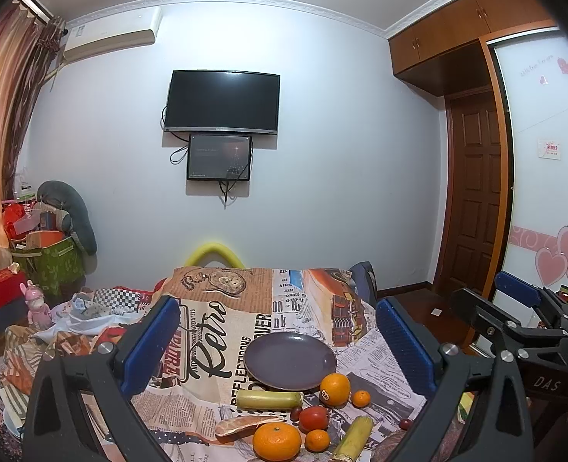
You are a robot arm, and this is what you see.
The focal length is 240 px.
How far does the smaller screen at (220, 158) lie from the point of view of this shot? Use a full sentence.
The smaller screen at (220, 158) appears at a camera distance of 1.35 m.
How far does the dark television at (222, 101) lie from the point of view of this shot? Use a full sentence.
The camera sees the dark television at (222, 101) at a depth of 1.29 m.
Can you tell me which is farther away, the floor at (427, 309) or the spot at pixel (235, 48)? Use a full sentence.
When the floor at (427, 309) and the spot at pixel (235, 48) are compared by camera distance, the farther is the floor at (427, 309).
